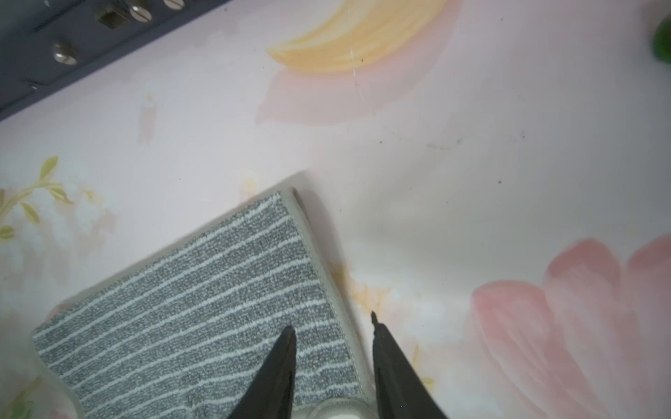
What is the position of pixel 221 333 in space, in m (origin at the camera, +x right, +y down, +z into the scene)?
(-0.078, 0.084, 0.165)

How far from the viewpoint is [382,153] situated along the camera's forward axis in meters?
0.14

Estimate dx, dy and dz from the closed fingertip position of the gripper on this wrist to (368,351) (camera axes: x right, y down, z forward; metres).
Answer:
(0.022, 0.032, 0.049)

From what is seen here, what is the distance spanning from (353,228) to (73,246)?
0.24 meters

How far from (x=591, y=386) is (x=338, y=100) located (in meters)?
0.19

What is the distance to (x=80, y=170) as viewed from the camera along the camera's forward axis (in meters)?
0.20

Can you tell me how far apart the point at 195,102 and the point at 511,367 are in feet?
0.81

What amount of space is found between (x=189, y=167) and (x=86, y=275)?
0.448 feet

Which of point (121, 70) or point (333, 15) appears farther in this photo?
point (121, 70)

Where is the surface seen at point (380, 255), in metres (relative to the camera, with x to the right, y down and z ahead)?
(0.028, 0.027, 0.140)

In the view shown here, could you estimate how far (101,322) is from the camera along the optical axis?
0.19 meters

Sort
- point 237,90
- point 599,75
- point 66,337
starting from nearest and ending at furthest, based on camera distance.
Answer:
point 599,75 → point 237,90 → point 66,337

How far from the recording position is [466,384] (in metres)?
0.13

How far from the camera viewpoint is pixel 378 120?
0.448 ft

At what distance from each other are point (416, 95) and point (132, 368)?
0.28 meters

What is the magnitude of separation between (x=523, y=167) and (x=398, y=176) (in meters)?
0.06

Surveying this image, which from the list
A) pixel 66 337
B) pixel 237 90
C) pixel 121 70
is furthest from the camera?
pixel 66 337

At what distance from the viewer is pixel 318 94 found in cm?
14.4

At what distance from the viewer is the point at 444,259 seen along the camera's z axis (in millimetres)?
131

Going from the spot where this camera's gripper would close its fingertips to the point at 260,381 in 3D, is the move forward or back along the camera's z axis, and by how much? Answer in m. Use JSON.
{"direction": "back", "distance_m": 0.028}

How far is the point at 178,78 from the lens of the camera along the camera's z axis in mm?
169

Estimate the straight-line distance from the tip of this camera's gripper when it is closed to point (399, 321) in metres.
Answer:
0.06

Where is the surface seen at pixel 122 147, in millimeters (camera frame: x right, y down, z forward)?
(-165, -43, 184)

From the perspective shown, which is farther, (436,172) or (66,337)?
(66,337)

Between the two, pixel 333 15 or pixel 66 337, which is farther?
pixel 66 337

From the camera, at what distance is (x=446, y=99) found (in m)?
0.13

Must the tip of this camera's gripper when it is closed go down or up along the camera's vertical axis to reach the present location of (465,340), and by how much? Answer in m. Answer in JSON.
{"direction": "down", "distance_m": 0.019}
